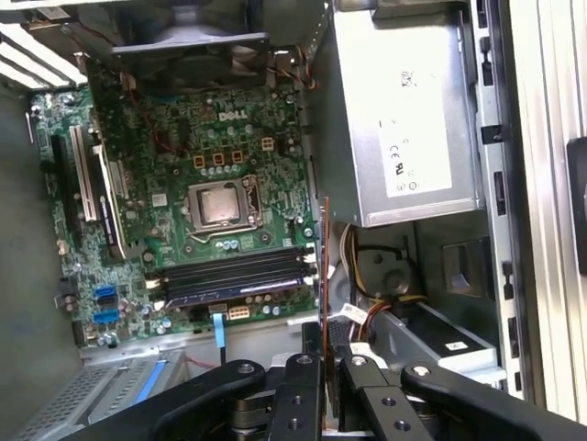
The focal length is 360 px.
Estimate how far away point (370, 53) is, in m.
0.22
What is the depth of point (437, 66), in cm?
22.1
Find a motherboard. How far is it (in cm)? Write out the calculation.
Location: (180, 195)
Endpoints: (52, 211), (307, 176)
Apparent size = sqrt((307 - 52)^2 + (211 - 176)^2) = 257 px
Real size ≈ 24.5 cm
Depth = focal length * real size / apparent size = 360 * 24.5 / 257 = 34.3 cm
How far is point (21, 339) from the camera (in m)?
0.28
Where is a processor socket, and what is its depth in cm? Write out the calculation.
Location: (223, 206)
Endpoints: (189, 208), (258, 201)
Apparent size = sqrt((258 - 189)^2 + (208 - 201)^2) = 69 px
Real size ≈ 6.7 cm
Depth = focal length * real size / apparent size = 360 * 6.7 / 69 = 35.0 cm
